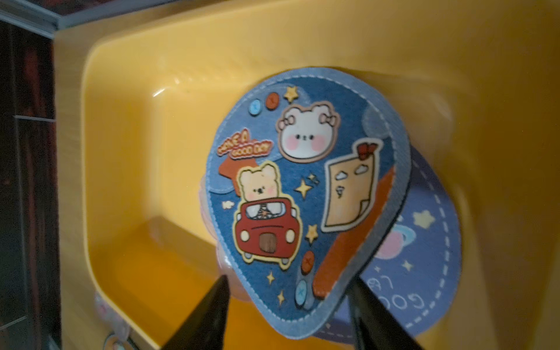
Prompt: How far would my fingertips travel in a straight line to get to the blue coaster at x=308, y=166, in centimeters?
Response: Close to 8.0 centimeters.

